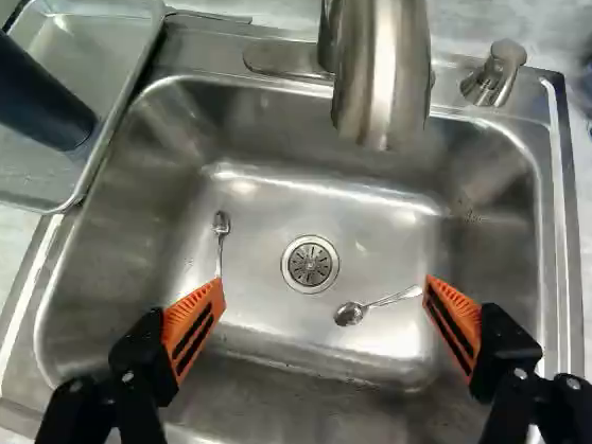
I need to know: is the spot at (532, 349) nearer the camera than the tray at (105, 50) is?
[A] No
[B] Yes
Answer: B
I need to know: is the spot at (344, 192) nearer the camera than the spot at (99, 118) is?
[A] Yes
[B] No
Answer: B
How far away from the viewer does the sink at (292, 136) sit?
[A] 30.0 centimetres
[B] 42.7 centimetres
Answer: B
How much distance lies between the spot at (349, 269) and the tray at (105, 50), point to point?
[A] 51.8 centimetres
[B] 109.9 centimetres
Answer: A
